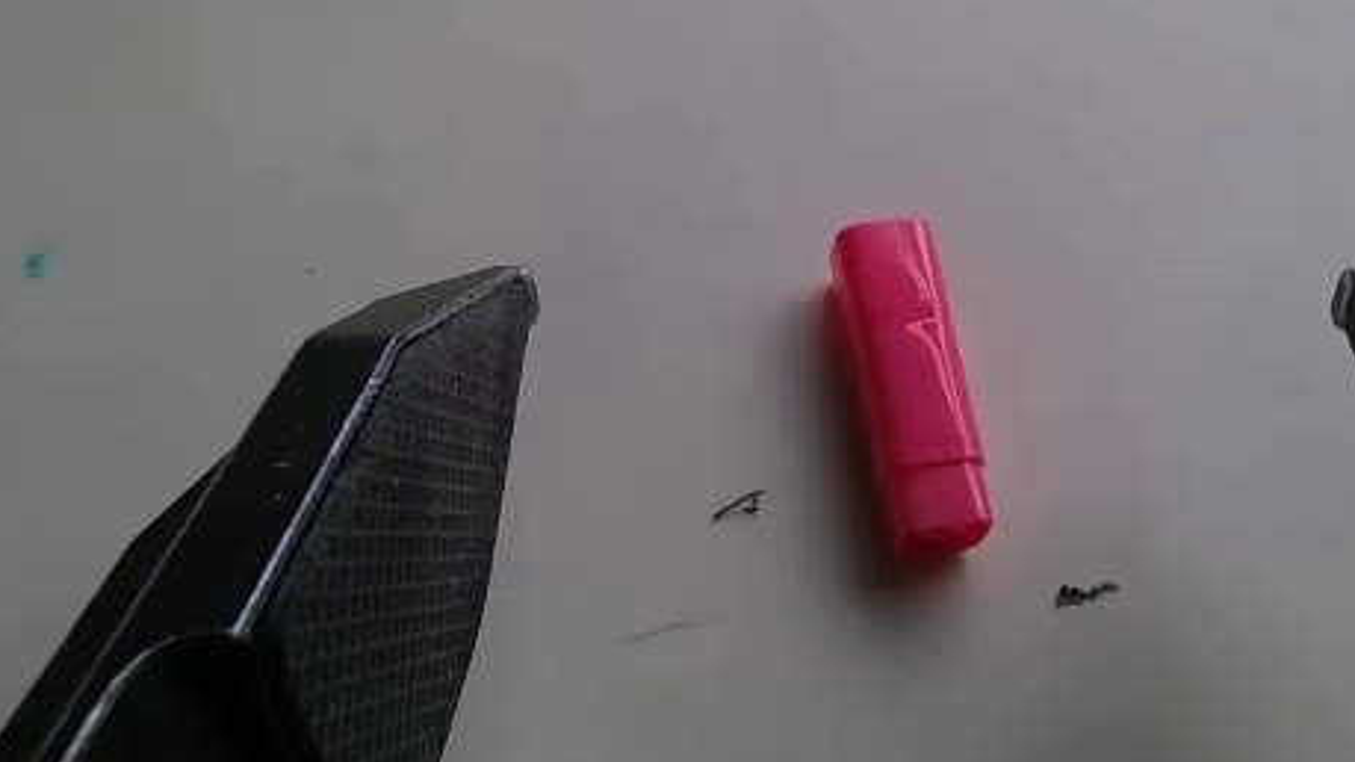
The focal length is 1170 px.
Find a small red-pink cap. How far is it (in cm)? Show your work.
Position in the image: (907, 382)
Edges: (871, 222), (949, 559)
Apparent span = √((949 − 871)² + (559 − 222)²) = 346 px
True span ≈ 3.2 cm
Distance from the camera = focal length × true span / apparent span = 1170 × 3.2 / 346 = 10.8 cm
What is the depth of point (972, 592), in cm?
10.8
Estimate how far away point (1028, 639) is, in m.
0.105
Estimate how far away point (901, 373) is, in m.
0.108
